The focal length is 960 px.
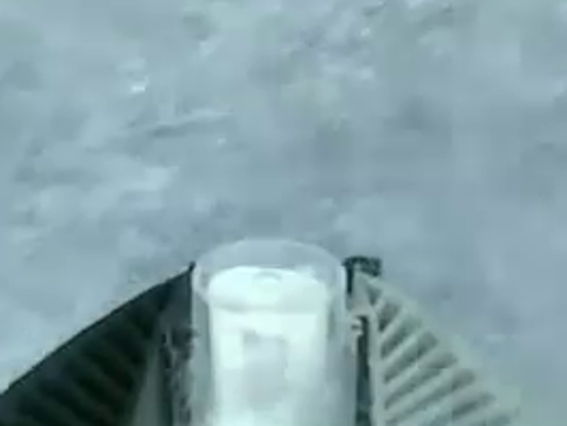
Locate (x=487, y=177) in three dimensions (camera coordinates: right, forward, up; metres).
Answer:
(0.028, 0.132, 0.005)

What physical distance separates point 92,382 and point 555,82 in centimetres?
6.9

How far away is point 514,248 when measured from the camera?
13.7 cm

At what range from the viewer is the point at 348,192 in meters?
0.13

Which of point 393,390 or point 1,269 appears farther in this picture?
point 1,269

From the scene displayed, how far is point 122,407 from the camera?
0.361 ft

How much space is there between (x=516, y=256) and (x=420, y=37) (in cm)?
3.5

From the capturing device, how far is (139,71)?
128 mm

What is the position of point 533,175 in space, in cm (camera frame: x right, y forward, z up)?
(3.4, 13.2, 0.5)

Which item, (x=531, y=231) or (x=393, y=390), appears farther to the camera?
(x=531, y=231)

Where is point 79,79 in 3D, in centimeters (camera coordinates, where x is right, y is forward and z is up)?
(-2.8, 12.9, 1.8)

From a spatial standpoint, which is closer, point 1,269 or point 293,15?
point 293,15

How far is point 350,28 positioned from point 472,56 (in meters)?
0.02

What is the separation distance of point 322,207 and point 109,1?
0.04 m

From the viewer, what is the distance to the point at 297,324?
0.401ft

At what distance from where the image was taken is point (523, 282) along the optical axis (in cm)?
13.9

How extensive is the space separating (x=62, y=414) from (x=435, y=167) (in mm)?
59

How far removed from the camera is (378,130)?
0.427ft

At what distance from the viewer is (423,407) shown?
10.5cm

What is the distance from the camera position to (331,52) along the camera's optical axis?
12.5cm
